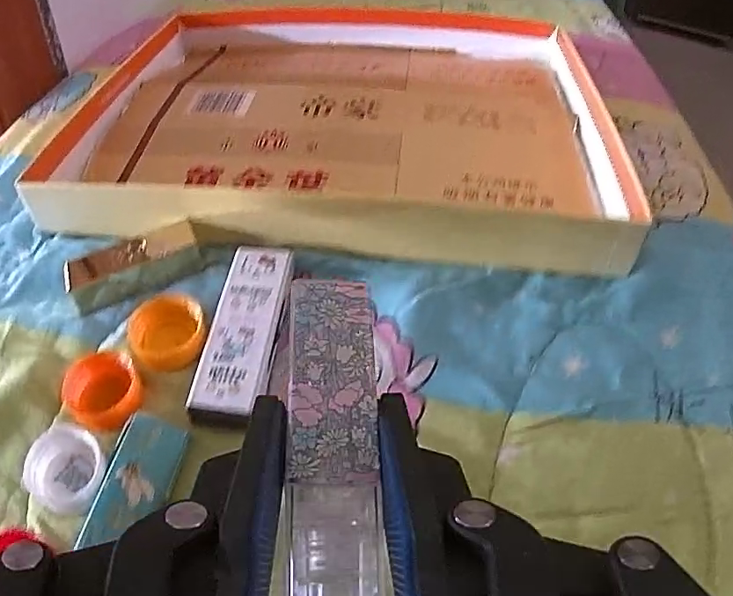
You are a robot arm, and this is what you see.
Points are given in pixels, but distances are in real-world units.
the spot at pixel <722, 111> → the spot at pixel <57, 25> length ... 181.9 centimetres.
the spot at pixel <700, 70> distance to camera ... 161.4 centimetres.
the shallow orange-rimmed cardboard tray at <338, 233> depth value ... 22.6 centimetres.
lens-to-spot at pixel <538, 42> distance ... 35.7 centimetres.
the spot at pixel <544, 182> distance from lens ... 26.8 centimetres.
